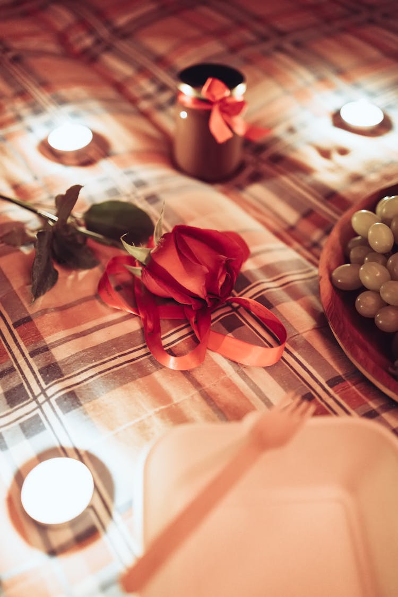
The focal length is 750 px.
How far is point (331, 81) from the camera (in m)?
0.682
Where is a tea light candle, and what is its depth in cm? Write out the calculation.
Location: (57, 491)
Endpoints: (24, 509), (89, 472)
Apparent size = sqrt((89 - 24)**2 + (509 - 472)**2) = 75 px
Real size ~ 3.9 cm
Depth = focal length * real size / apparent size = 750 * 3.9 / 75 = 39.0 cm
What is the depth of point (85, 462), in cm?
40.9
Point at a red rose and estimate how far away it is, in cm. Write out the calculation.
Location: (195, 266)
Endpoints: (141, 277), (249, 253)
Apparent size = sqrt((249 - 141)**2 + (277 - 253)**2) = 111 px
Real size ~ 6.3 cm
Depth = focal length * real size / apparent size = 750 * 6.3 / 111 = 42.6 cm
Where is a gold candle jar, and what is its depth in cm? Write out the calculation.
Location: (197, 127)
Endpoints: (205, 63), (206, 180)
Apparent size = sqrt((206 - 205)**2 + (180 - 63)**2) = 117 px
Real size ~ 9.0 cm
Depth = focal length * real size / apparent size = 750 * 9.0 / 117 = 57.7 cm
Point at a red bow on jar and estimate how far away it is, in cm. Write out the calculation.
Location: (223, 111)
Endpoints: (181, 92), (257, 139)
Apparent size = sqrt((257 - 181)**2 + (139 - 92)**2) = 89 px
Real size ~ 6.4 cm
Depth = focal length * real size / apparent size = 750 * 6.4 / 89 = 53.9 cm
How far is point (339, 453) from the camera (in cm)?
38.3
